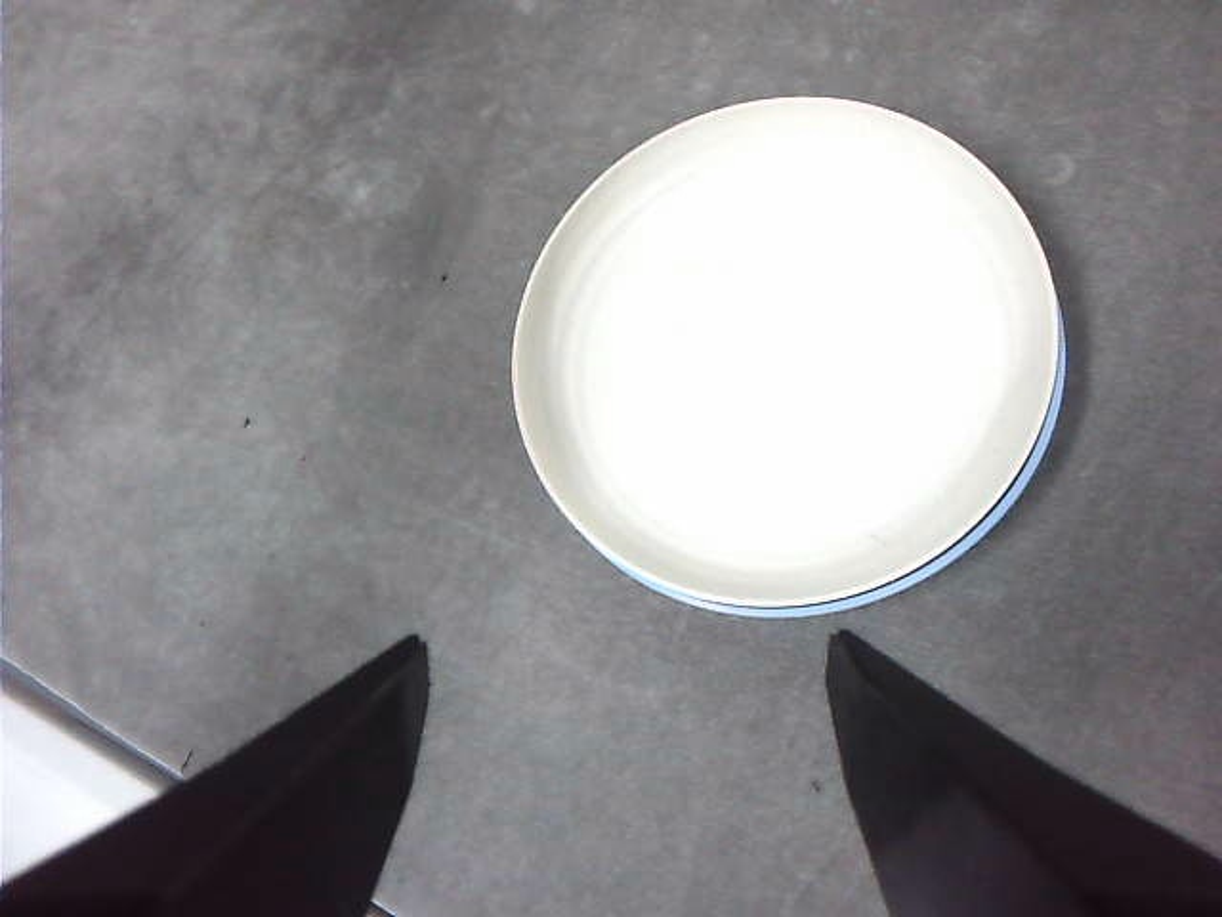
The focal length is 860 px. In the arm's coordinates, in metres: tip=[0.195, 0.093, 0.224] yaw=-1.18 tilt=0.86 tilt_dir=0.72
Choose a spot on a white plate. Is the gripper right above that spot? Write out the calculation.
White plate: pixel (787, 342)
Spot straight below the gripper: (827, 775)
Offset right in the image ≈ 0.000 m
Offset up in the image ≈ 0.166 m
Image right, in the arm's axes = (cos(yaw), sin(yaw)) = (cos(-1.18), sin(-1.18)) = (0.381, -0.925)
Image up, in the arm's axes = (-sin(yaw), cos(yaw)) = (0.925, 0.381)
Move = offset right × image right + offset up × image up = 0.000 × (0.381, -0.925) + 0.166 × (0.925, 0.381) = (0.154, 0.063) m
Goal = tip + move = (0.195, 0.093) + (0.154, 0.063) = (0.349, 0.156) m
Length of the move = √(0.154² + 0.063²) = 0.166 m
Lined up (within 0.02 m)? 0.166 ≥ 0.02, so no
